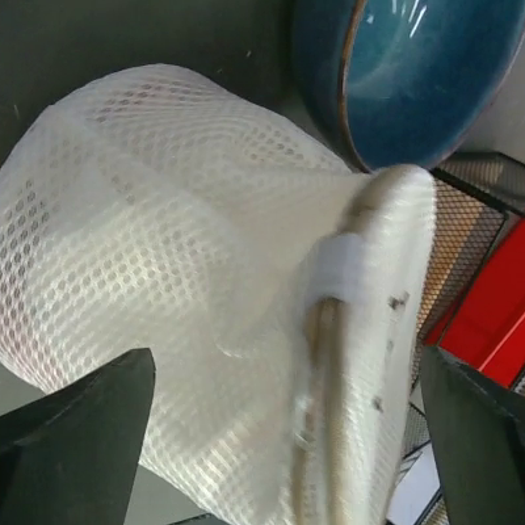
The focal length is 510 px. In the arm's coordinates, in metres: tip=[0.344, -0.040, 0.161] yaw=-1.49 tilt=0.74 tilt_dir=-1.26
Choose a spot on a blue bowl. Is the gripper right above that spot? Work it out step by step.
Blue bowl: at (419, 58)
Going straight down, the gripper lands at: (224, 309)
Error right in the image ≈ 0.207 m
Error up in the image ≈ 0.018 m
Image right, in the arm's axes = (cos(yaw), sin(yaw)) = (cos(-1.49), sin(-1.49)) = (0.081, -0.997)
Image up, in the arm's axes = (-sin(yaw), cos(yaw)) = (0.997, 0.081)
Move = error right · image right + error up · image up = 0.207 · (0.081, -0.997) + 0.018 · (0.997, 0.081) = (0.035, -0.205) m
New position = tip + move = (0.344, -0.040) + (0.035, -0.205) = (0.379, -0.245) m
Length of the move = √(0.035² + (-0.205)²) = 0.208 m
Lined up (within 0.02 m)? 0.208 ≥ 0.02, so no
